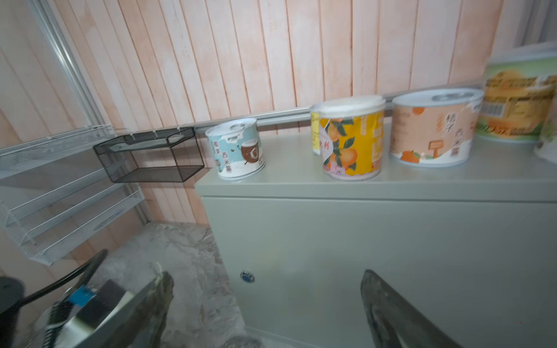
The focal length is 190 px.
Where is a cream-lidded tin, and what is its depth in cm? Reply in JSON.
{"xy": [434, 115], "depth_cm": 18.7}
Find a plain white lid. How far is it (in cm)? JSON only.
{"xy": [447, 97], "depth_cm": 19.5}
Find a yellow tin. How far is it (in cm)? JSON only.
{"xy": [351, 117], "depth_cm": 18.8}
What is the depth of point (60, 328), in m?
0.202
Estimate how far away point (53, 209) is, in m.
0.624
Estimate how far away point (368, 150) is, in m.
0.197
